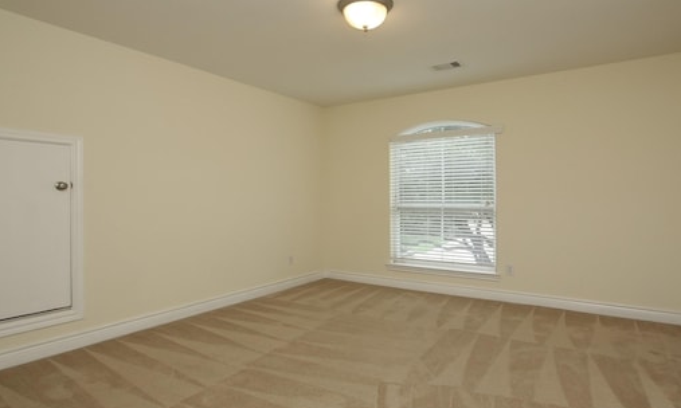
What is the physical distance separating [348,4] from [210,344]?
290cm

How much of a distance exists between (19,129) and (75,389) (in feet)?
6.33

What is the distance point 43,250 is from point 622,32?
16.5ft

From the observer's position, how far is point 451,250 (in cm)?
508

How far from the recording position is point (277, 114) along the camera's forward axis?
5.25 meters

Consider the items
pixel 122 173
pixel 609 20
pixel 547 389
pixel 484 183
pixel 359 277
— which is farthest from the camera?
pixel 359 277

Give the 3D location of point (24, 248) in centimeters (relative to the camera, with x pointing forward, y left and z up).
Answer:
(303, 240, -34)

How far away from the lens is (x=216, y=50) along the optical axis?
3649 mm

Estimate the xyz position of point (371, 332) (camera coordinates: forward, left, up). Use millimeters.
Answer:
(3685, -284, -1177)

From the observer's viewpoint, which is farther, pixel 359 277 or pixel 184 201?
pixel 359 277

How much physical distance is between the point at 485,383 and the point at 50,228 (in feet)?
11.3

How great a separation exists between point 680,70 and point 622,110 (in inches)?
22.0

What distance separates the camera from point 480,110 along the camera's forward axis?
478 cm

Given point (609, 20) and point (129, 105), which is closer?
point (609, 20)

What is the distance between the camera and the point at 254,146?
493cm

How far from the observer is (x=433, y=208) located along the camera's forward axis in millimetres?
5213

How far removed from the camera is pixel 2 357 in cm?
291

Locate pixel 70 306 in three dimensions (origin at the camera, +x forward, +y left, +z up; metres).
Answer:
(3.27, 2.21, -0.84)

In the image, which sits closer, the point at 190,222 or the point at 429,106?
the point at 190,222

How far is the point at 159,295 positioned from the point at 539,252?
13.4 ft

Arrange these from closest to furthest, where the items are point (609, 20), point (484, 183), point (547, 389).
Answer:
point (547, 389) < point (609, 20) < point (484, 183)

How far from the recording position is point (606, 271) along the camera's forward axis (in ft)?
13.5

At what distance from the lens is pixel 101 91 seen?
342cm
